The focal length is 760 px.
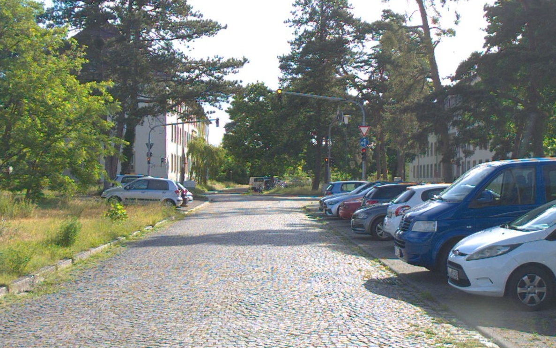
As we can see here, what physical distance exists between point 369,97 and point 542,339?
63422 mm

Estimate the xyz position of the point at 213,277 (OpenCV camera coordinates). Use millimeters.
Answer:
(-1017, 1545, 11861)

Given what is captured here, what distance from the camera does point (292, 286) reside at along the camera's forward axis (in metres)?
11.1

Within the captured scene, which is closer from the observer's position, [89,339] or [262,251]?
[89,339]

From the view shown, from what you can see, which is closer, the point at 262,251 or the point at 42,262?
the point at 42,262

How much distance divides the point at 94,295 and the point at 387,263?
676 cm

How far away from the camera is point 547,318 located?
29.3 ft

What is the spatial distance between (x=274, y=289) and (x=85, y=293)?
2.63m

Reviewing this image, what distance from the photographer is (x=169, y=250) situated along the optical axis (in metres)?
16.3

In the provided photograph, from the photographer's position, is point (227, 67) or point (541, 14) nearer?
point (541, 14)

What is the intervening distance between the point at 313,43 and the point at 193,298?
230 feet

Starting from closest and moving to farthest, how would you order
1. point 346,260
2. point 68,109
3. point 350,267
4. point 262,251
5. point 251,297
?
point 251,297, point 350,267, point 346,260, point 262,251, point 68,109

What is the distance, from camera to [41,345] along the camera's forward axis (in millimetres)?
7049

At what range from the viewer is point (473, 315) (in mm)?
9169

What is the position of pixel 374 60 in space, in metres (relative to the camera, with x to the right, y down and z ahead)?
(9.36, -10.48, 73.38)

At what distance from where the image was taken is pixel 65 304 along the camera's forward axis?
30.9 ft

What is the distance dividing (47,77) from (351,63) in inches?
1794

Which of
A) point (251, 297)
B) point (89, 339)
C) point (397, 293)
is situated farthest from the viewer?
point (397, 293)

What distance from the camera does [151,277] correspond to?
1202 cm

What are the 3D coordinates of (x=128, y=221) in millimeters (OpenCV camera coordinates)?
(-4365, 1319, 22101)

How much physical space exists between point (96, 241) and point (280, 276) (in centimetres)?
623

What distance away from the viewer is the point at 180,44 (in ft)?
194

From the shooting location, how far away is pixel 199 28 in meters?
55.1
